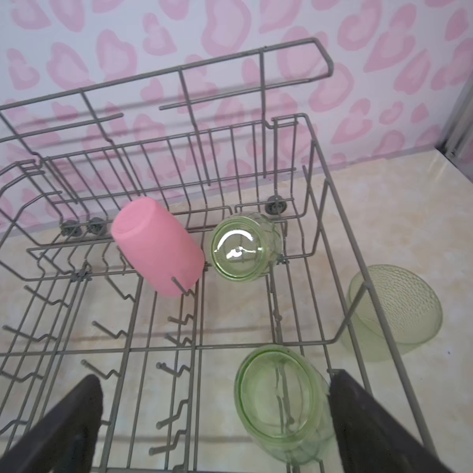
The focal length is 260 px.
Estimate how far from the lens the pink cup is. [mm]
approximately 284 mm
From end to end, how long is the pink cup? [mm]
approximately 119 mm
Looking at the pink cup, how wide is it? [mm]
approximately 69 mm
